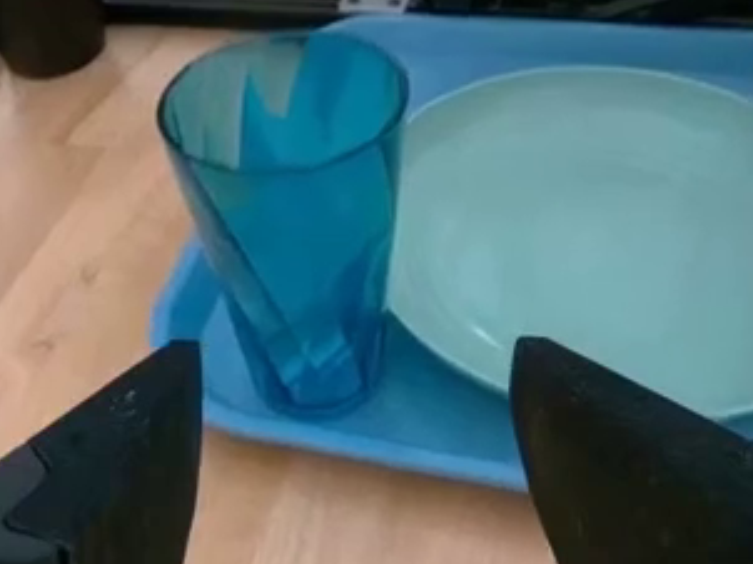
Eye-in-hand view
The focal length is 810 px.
the cup at x=282, y=108, width
A. 7.6 centimetres
B. 15.0 centimetres
A.
What size is the cup at x=282, y=108 along its longest edge?
A. 7.6 centimetres
B. 15.6 centimetres
C. 31.9 centimetres
B.
How far from the camera would you say the cup at x=282, y=108 is?
A. 32.8 centimetres
B. 141.5 centimetres
C. 15.8 centimetres
D. 68.1 centimetres
A.
If I drew a straight line from the cup at x=282, y=108 to the plate at x=644, y=223, how long would it be?
A. 5.0 centimetres
B. 22.2 centimetres
C. 10.5 centimetres
D. 2.4 centimetres
B.
